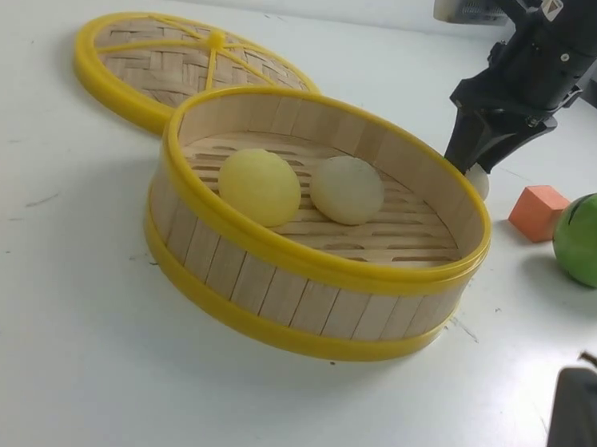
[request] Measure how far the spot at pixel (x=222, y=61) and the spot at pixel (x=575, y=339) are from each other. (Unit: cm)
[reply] 36.6
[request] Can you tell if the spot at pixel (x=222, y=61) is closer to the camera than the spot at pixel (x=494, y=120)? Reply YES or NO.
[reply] NO
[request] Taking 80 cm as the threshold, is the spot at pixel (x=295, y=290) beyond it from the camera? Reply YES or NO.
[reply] NO
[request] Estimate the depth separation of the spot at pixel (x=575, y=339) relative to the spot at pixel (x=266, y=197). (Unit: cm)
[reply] 7.6
